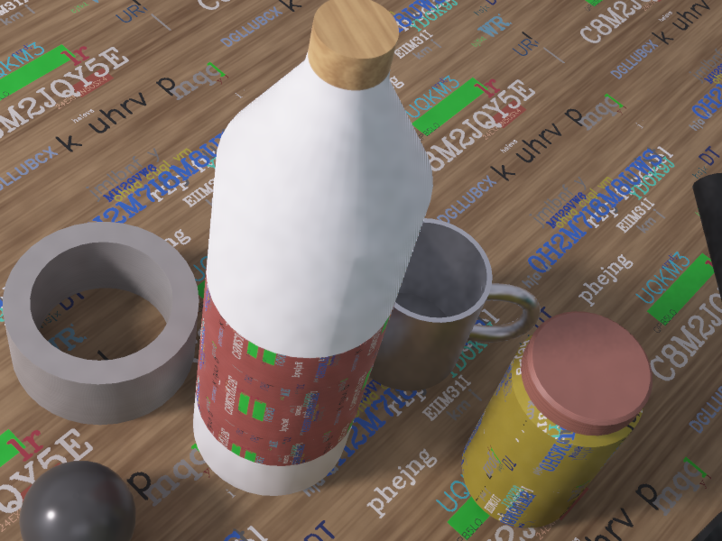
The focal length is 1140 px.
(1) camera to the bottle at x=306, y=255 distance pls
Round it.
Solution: 43 cm
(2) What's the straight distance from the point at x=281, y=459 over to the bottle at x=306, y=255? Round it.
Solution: 18 cm
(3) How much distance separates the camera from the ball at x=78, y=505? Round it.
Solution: 55 cm
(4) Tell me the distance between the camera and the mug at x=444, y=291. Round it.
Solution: 69 cm
